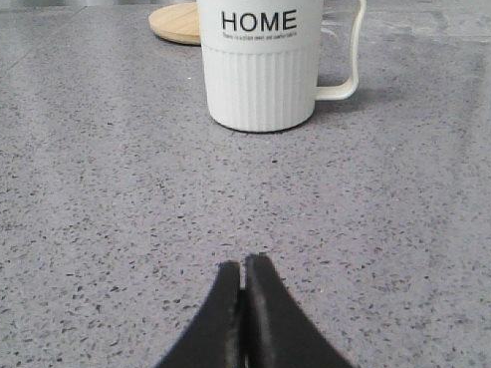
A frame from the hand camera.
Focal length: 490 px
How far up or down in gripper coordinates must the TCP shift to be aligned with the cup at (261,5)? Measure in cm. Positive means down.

-5.5

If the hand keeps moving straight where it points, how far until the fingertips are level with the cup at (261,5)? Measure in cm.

19.8

